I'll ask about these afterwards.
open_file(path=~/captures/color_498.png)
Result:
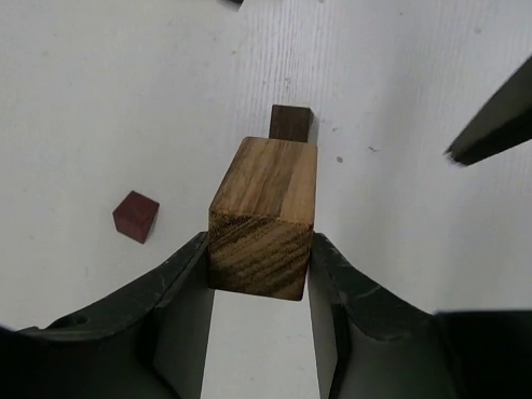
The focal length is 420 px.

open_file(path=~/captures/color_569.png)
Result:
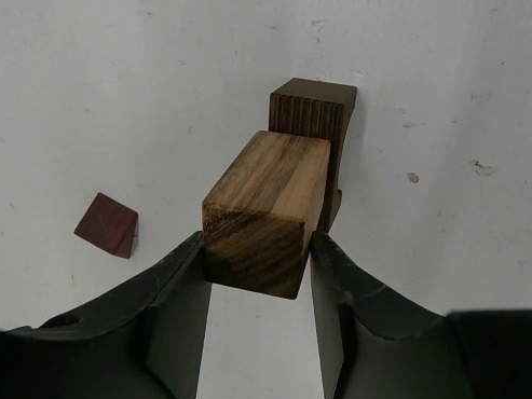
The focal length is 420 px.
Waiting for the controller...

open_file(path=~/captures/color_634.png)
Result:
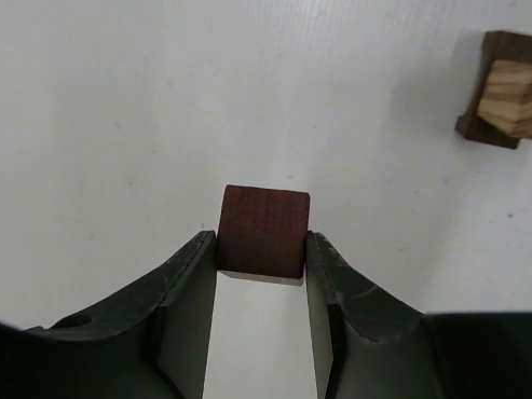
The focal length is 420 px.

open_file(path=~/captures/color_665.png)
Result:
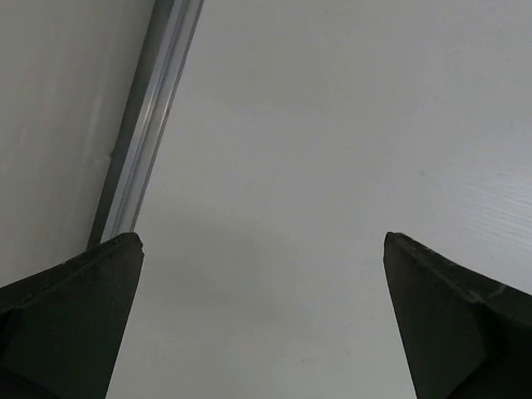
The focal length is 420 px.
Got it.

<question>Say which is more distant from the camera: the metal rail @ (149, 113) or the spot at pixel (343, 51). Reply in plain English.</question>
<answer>Looking at the metal rail @ (149, 113) and the spot at pixel (343, 51), the one further back is the metal rail @ (149, 113).</answer>
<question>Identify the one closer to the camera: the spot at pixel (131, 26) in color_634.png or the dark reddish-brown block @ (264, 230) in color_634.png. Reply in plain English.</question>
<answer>For the spot at pixel (131, 26) in color_634.png versus the dark reddish-brown block @ (264, 230) in color_634.png, closer to the camera is the dark reddish-brown block @ (264, 230) in color_634.png.</answer>
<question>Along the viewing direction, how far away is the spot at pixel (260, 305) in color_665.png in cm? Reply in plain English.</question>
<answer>Along the camera's viewing axis, the spot at pixel (260, 305) in color_665.png is 39.0cm out.</answer>
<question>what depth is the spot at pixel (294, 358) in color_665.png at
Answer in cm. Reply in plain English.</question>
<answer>The camera sees the spot at pixel (294, 358) in color_665.png at a depth of 37.8cm.</answer>
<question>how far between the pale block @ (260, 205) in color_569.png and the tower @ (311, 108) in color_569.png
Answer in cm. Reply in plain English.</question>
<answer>Measured point to point, the pale block @ (260, 205) in color_569.png and the tower @ (311, 108) in color_569.png are 5.7cm apart.</answer>
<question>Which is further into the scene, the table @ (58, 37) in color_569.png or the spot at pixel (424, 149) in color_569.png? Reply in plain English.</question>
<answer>Between the table @ (58, 37) in color_569.png and the spot at pixel (424, 149) in color_569.png, the greater distance from the camera belongs to the table @ (58, 37) in color_569.png.</answer>
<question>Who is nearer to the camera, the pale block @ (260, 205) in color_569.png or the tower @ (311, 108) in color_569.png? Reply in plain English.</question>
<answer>Between the pale block @ (260, 205) in color_569.png and the tower @ (311, 108) in color_569.png, the one closer to the camera is the pale block.</answer>
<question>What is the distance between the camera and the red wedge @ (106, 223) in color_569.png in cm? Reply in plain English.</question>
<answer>The red wedge @ (106, 223) in color_569.png appears at a camera distance of 25.8cm.</answer>
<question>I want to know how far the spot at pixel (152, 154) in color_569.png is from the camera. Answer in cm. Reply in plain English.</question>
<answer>The spot at pixel (152, 154) in color_569.png lies at roughly 23.3cm from the camera.</answer>
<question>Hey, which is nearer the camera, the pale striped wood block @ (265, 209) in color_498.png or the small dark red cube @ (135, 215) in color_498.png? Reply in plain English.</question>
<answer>Comparing the pale striped wood block @ (265, 209) in color_498.png and the small dark red cube @ (135, 215) in color_498.png, the smaller distance from the camera belongs to the pale striped wood block.</answer>
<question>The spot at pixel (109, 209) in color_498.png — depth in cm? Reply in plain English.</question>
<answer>Along the camera's viewing axis, the spot at pixel (109, 209) in color_498.png is 38.6cm out.</answer>
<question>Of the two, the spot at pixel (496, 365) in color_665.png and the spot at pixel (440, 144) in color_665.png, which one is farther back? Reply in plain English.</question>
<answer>Between the spot at pixel (496, 365) in color_665.png and the spot at pixel (440, 144) in color_665.png, the object deeper in the scene is the spot at pixel (440, 144) in color_665.png.</answer>
